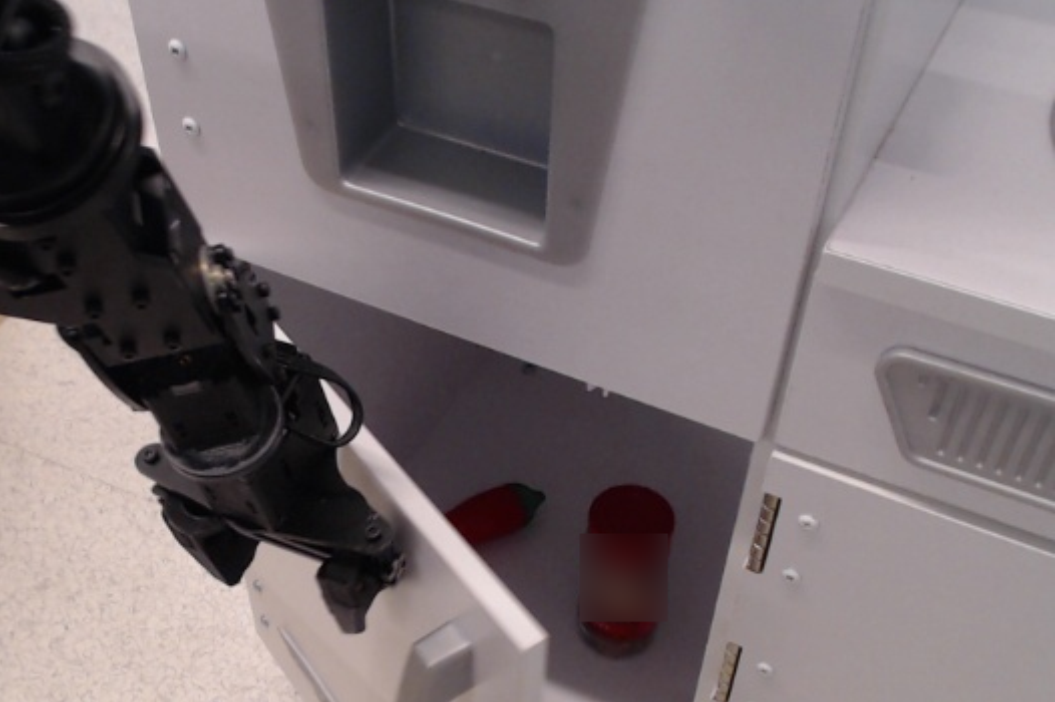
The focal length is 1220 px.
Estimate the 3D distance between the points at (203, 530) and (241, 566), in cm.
4.1
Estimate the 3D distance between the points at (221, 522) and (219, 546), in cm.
1.6
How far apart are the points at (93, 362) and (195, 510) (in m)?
0.12
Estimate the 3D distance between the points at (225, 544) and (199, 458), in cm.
9.2
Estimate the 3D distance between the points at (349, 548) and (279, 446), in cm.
4.2
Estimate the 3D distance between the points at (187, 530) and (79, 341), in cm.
12.6
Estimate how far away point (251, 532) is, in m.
0.41
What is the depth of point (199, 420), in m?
0.36
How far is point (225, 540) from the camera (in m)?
0.46
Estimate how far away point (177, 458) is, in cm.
37.9
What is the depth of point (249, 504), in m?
0.40
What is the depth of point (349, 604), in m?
0.43
